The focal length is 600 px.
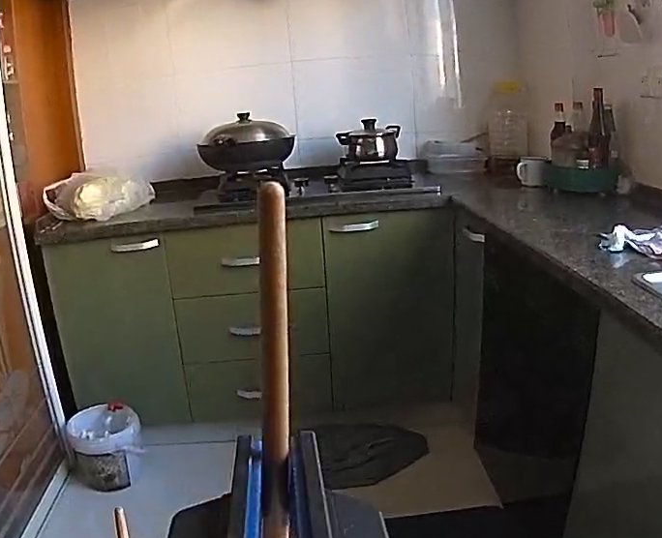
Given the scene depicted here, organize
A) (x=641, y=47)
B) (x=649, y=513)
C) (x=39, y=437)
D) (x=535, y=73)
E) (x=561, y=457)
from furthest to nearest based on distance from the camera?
(x=535, y=73) → (x=39, y=437) → (x=641, y=47) → (x=561, y=457) → (x=649, y=513)

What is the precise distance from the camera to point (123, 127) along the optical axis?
2156 mm

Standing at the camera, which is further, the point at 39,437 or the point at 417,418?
the point at 417,418

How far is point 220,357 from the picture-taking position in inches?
73.47

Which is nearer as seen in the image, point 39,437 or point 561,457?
point 561,457

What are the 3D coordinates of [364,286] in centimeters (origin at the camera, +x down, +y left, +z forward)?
(5.4, -10.3, 183.4)

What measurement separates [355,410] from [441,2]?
1.575 metres

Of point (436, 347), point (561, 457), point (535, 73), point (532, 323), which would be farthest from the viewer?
point (535, 73)

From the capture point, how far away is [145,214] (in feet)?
5.903

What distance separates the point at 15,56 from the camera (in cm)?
163.0

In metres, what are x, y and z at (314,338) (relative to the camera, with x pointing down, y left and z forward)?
(0.217, 0.053, 1.874)

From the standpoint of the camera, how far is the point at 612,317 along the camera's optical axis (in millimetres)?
870

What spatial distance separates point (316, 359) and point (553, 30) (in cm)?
143.9

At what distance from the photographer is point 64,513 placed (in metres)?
1.570

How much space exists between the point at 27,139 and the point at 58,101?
350mm

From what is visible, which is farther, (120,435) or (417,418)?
(417,418)

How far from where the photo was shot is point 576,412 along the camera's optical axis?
1.028 m

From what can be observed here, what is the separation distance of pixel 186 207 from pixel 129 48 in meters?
0.766

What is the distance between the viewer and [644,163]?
1588 mm

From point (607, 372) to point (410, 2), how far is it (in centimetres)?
172.8

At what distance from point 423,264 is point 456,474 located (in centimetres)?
64.7

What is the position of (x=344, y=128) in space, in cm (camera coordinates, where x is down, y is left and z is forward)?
(-53.7, -5.6, 223.8)

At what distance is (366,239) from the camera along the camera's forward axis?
178.7cm
